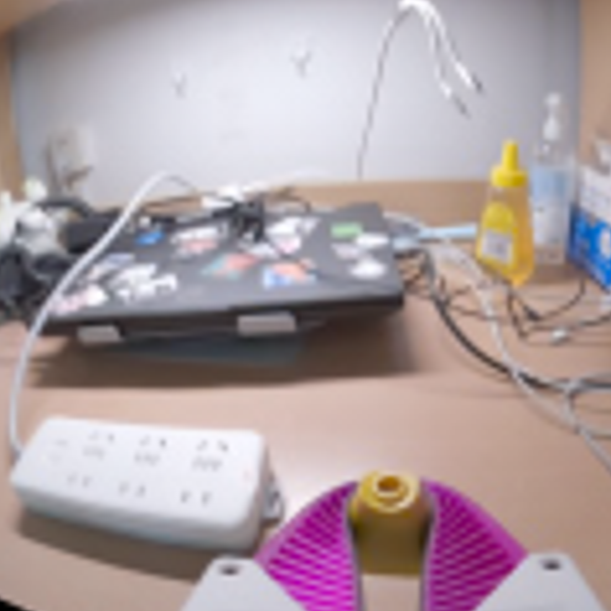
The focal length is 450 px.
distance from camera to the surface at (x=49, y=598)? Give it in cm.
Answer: 18.9 cm.
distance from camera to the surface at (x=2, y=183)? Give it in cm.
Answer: 68.1 cm.
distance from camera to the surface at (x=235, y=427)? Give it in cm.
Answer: 31.6 cm.
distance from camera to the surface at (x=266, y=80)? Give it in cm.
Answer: 68.2 cm.
